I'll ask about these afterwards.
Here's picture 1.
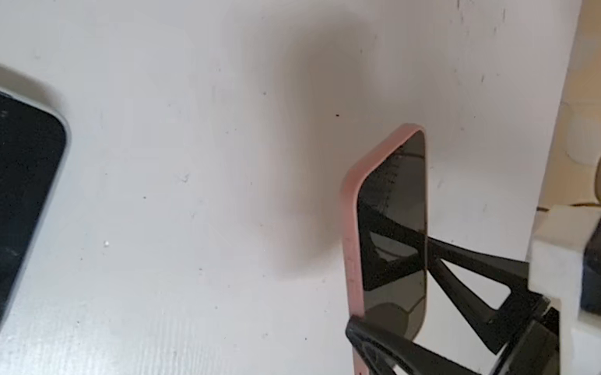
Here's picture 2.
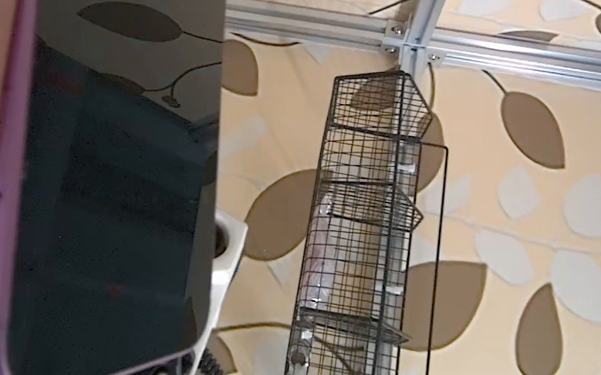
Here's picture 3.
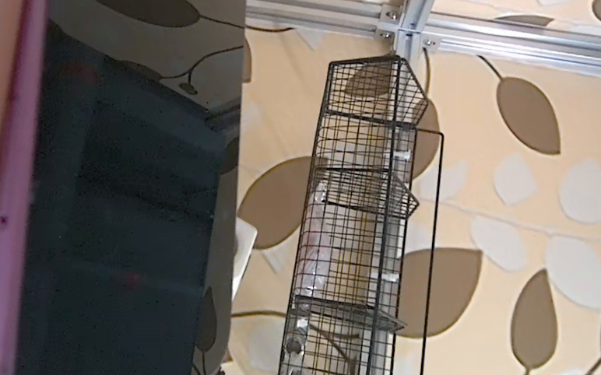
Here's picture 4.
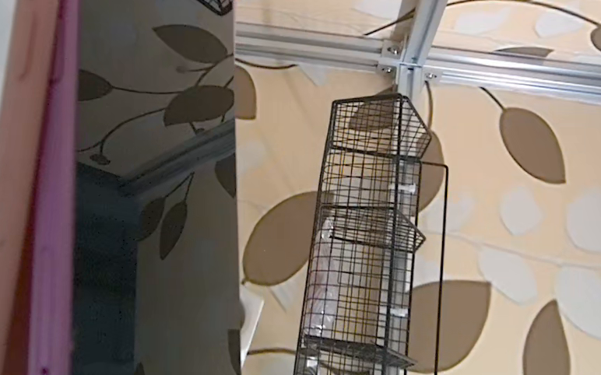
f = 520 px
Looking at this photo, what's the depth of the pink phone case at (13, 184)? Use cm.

8.4

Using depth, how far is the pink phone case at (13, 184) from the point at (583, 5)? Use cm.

68.2

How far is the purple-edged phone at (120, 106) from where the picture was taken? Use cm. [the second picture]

11.7

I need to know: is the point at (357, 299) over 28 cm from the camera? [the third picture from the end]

Yes

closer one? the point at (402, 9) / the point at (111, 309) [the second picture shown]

point at (111, 309)

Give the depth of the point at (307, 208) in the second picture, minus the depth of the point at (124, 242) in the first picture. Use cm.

42.0

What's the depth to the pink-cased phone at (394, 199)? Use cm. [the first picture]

29.4

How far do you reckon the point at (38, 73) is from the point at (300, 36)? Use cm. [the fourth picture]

68.0

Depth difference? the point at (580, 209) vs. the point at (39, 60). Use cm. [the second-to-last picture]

58.9

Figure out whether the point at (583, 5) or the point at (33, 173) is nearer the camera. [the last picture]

point at (33, 173)

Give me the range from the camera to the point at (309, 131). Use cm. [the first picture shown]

35.0

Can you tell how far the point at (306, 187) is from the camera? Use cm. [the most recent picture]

70.1

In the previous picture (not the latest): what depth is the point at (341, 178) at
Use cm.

63.9

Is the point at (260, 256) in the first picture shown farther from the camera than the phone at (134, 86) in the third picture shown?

Yes

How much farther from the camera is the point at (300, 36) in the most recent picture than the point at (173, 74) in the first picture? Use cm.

47.4

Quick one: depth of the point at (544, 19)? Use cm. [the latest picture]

64.7

